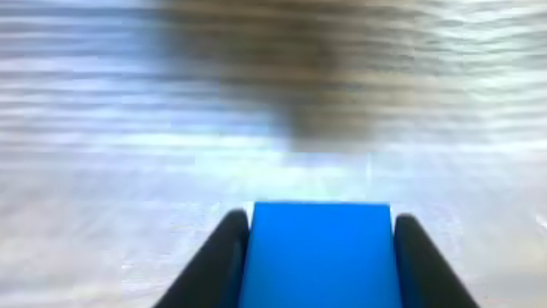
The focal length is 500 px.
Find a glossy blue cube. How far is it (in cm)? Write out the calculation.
Position in the image: (322, 296)
Opposite edges: (244, 281), (396, 281)
Span in pixels = 396 - 244 = 152 px
Physical span: about 2.3 cm
Depth = focal length * physical span / span in pixels = 500 * 2.3 / 152 = 7.6 cm
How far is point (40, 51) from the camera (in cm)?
11.4
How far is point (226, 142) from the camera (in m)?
0.128
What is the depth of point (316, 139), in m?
0.127
